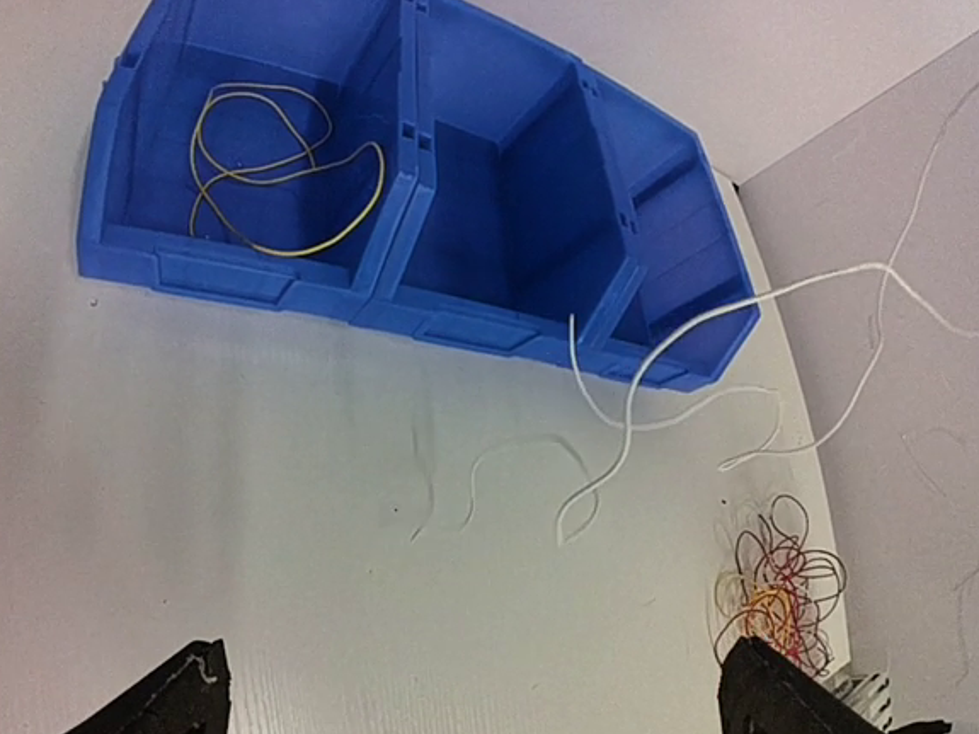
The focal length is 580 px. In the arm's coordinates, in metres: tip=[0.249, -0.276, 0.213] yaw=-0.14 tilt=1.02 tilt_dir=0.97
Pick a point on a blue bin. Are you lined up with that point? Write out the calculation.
Blue bin: pixel (343, 45)
Where the gripper would land if lowered vertically: (226, 641)
Offset right in the picture: about -0.006 m (measured parallel to the ground, though from here the point appears right of the landing spot)
Offset up in the picture: about 0.395 m
Picture right, in the arm's axes = (cos(yaw), sin(yaw)) = (cos(-0.14), sin(-0.14)) = (0.990, -0.140)
Picture up, in the arm's axes = (-sin(yaw), cos(yaw)) = (0.140, 0.990)
Move = offset right * picture right + offset up * picture up = -0.006 * (0.990, -0.140) + 0.395 * (0.140, 0.990) = (0.049, 0.392) m
New position = tip + move = (0.249, -0.276) + (0.049, 0.392) = (0.298, 0.116) m
Distance to move = sqrt(0.049^2 + 0.392^2) = 0.395 m
Lined up (within 0.02 m)? 0.395 >= 0.02, so no
